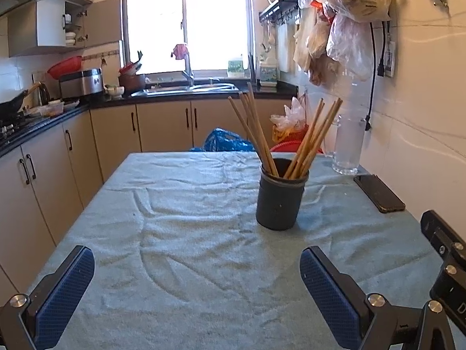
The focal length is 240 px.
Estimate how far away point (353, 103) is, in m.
0.798
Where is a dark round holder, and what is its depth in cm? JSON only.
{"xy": [279, 196], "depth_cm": 36.0}
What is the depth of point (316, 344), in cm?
19.7
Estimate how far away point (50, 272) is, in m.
0.293
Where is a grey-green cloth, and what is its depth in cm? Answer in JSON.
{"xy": [196, 319], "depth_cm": 24.7}
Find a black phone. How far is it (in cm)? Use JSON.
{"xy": [385, 200], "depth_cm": 42.5}
